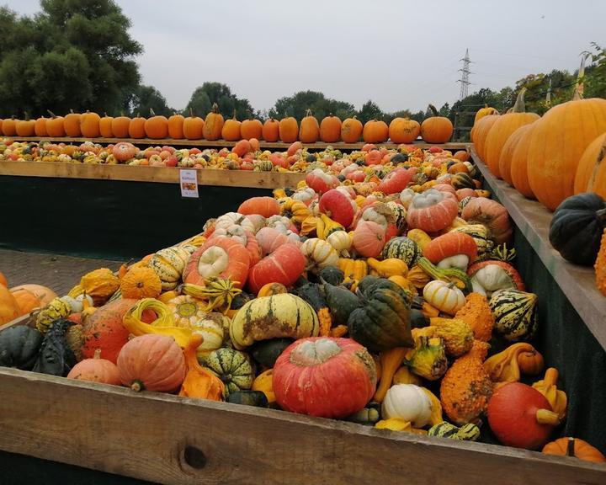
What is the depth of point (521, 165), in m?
2.304
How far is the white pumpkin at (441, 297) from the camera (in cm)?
198.0
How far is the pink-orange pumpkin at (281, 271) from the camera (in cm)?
216.0
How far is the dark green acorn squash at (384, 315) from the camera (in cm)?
163.1
